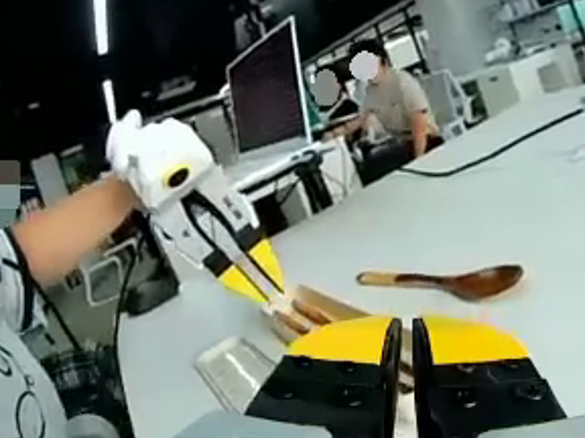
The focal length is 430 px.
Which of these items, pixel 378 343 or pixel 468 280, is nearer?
pixel 378 343

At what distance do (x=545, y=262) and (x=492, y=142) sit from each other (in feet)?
1.723

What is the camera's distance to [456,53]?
16.341 ft

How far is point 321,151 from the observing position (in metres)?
0.762

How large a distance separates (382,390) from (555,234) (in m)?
0.326

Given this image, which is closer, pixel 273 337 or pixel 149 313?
pixel 273 337

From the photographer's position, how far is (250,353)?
380 millimetres

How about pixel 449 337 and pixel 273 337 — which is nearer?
pixel 449 337

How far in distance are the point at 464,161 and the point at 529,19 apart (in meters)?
4.641

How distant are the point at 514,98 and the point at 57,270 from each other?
336.2 cm

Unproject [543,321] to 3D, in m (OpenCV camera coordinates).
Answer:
(0.152, 0.074, 0.236)

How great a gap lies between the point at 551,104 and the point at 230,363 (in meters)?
0.908

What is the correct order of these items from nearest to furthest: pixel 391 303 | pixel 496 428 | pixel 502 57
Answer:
pixel 496 428 < pixel 391 303 < pixel 502 57

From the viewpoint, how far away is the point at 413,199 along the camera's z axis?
25.10 inches

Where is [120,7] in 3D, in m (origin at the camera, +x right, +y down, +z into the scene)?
(-1.909, -2.007, 3.821)

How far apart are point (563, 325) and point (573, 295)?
0.032 m

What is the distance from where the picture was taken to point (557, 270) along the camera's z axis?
27.7 centimetres

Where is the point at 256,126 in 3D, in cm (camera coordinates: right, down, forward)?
(-8.1, -19.9, 93.1)

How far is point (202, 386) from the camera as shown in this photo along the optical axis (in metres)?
0.354

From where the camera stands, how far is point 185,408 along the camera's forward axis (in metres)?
0.325

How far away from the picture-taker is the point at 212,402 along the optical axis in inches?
12.71

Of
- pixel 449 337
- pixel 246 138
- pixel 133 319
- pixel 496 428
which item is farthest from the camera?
pixel 246 138

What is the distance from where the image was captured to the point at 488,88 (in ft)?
10.355
